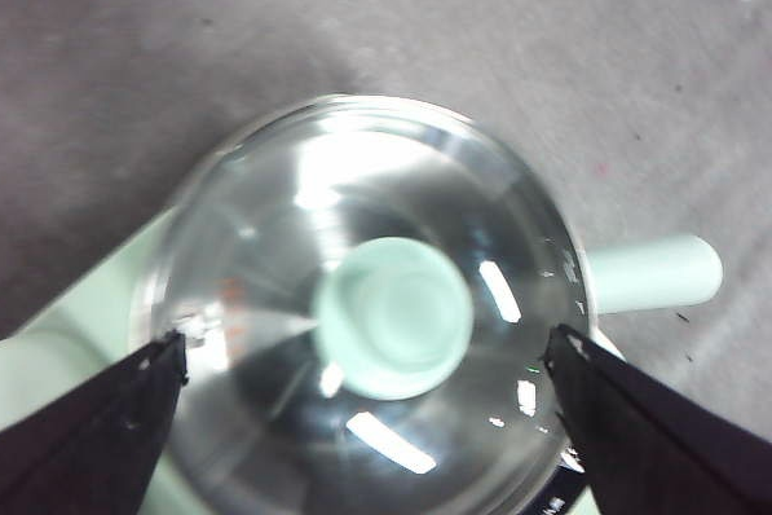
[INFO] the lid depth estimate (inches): 6.8
